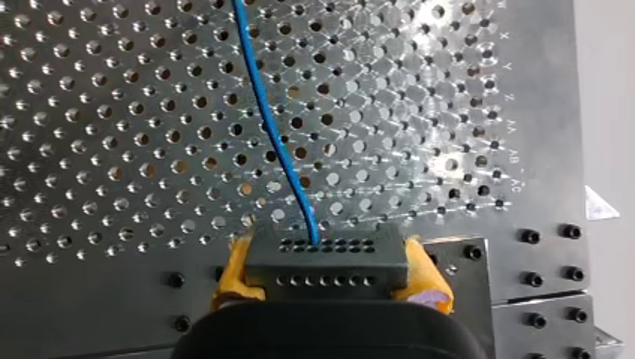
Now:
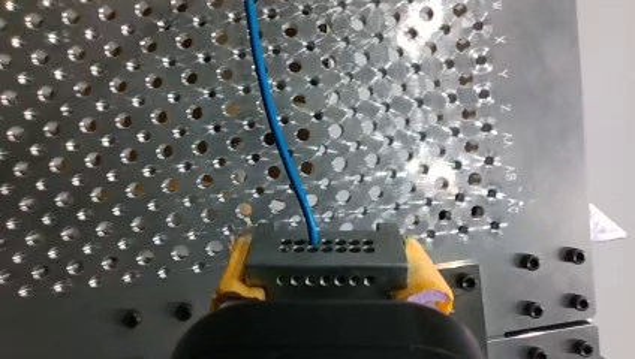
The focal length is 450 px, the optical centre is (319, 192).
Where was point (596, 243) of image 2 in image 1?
[591, 221]
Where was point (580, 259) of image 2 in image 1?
[576, 235]
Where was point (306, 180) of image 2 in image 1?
[329, 160]
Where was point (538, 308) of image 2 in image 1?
[538, 278]
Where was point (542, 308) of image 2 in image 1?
[542, 278]
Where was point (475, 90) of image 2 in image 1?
[482, 81]
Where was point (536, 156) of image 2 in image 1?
[537, 141]
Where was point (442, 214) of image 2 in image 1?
[452, 193]
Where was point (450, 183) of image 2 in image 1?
[459, 164]
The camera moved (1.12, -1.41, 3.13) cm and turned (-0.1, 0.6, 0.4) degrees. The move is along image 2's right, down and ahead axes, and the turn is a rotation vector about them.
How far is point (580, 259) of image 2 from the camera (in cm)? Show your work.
Same point in image 1: (576, 235)
Lens distortion: small
Without the rotation = (576, 235) rotated by (0.1, -0.6, -0.4) degrees = (570, 232)
Parallax in y = 232 − 259 = -27 px
Pixels from centre = 232 − 192 = 40 px
Depth = (focal length × move down − pixels from centre × move ahead) ÷ parallax = (450 × (-1.41) − 40 × 3.13) ÷ (-27) = (-634.5 − 125.2) ÷ (-27) = -759.7 ÷ (-27) = 28.1 cm
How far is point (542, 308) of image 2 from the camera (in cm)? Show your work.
Same point in image 1: (542, 278)
Lens distortion: small
Without the rotation = (542, 278) rotated by (0.1, -0.6, -0.4) degrees = (537, 275)
Parallax in y = 275 − 308 = -33 px
Pixels from centre = 275 − 192 = 83 px
Depth = (focal length × move down − pixels from centre × move ahead) ÷ parallax = (450 × (-1.41) − 83 × 3.13) ÷ (-33) = (-634.5 − 259.79) ÷ (-33) = -894.29 ÷ (-33) = 27.1 cm
